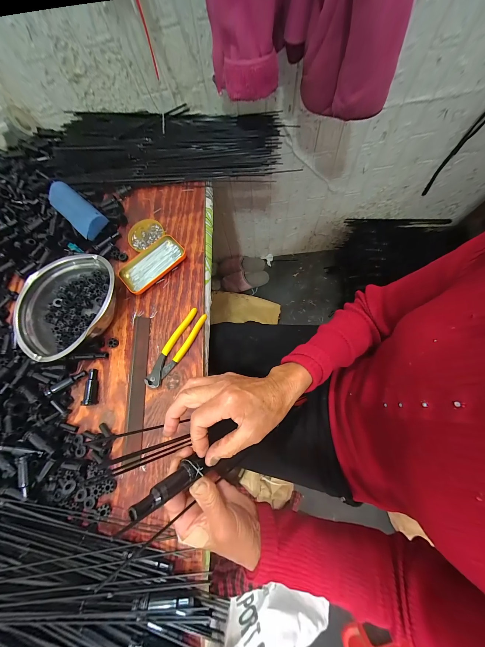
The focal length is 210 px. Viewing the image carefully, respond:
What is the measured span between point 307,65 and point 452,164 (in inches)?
33.02

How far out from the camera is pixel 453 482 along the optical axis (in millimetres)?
162

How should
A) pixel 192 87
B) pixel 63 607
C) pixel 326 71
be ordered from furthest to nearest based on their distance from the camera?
pixel 192 87
pixel 326 71
pixel 63 607

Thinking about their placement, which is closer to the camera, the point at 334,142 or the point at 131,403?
the point at 131,403

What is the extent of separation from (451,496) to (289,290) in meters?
1.16

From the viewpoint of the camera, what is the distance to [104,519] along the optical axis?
337 millimetres

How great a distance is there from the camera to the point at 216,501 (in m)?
0.23

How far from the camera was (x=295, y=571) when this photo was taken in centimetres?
24.2

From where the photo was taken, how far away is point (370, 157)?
809 mm

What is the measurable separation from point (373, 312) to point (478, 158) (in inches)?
44.37

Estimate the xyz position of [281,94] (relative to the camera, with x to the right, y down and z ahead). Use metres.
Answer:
(0.107, -0.628, 0.585)

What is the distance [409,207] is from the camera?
1066 millimetres

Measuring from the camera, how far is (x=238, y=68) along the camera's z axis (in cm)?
40.2

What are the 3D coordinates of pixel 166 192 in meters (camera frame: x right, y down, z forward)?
(-0.193, -0.333, 0.543)

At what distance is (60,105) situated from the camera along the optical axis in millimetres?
581

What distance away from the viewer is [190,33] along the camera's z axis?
1.523 ft

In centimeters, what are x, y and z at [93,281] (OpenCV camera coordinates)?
(-32.7, -9.2, 46.6)

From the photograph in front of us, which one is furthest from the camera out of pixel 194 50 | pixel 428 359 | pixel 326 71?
pixel 194 50

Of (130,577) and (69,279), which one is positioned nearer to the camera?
(130,577)

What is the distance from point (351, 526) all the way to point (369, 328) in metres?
0.28

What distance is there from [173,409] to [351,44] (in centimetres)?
58.8

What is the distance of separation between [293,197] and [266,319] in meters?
0.56
